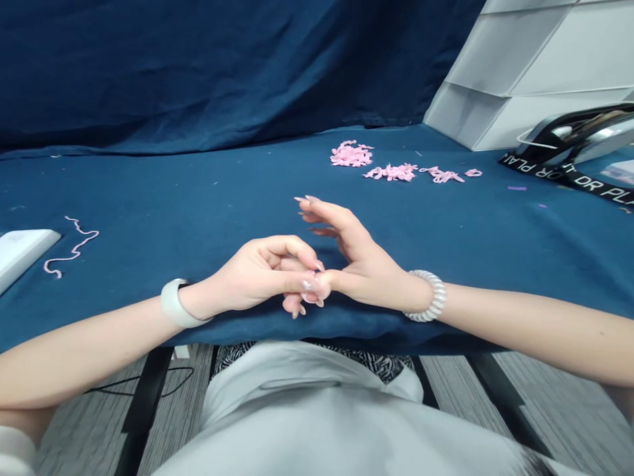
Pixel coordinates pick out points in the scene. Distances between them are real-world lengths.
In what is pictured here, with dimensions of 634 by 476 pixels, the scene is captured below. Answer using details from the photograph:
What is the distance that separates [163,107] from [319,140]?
0.413m

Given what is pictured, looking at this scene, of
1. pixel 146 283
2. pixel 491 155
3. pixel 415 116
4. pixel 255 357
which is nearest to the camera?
pixel 146 283

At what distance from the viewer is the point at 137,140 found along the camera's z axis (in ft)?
1.714

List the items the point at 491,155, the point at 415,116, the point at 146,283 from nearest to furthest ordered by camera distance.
the point at 146,283 → the point at 491,155 → the point at 415,116

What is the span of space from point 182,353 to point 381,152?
3.623 ft

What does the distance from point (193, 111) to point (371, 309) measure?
687mm

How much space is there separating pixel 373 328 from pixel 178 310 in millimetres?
188

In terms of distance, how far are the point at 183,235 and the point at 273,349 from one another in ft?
0.927

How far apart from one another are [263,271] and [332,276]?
0.053m

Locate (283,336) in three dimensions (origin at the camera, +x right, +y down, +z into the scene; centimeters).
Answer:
(-3.5, 13.7, 21.6)

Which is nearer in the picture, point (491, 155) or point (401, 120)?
point (491, 155)

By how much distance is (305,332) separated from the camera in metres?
0.218

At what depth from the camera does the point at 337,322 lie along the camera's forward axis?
22.2 centimetres

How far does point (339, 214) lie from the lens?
6.13 inches

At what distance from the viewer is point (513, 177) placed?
1.456 ft

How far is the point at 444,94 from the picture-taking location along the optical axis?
577 mm

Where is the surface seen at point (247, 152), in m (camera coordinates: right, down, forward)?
(-0.192, -0.314, 0.552)

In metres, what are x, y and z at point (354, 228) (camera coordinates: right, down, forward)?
(0.027, -0.010, 0.160)

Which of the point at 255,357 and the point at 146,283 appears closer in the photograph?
the point at 146,283

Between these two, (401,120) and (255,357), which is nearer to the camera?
(255,357)

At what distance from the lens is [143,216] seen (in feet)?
1.122

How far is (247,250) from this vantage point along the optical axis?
0.173m

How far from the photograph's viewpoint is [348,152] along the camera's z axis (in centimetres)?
49.4
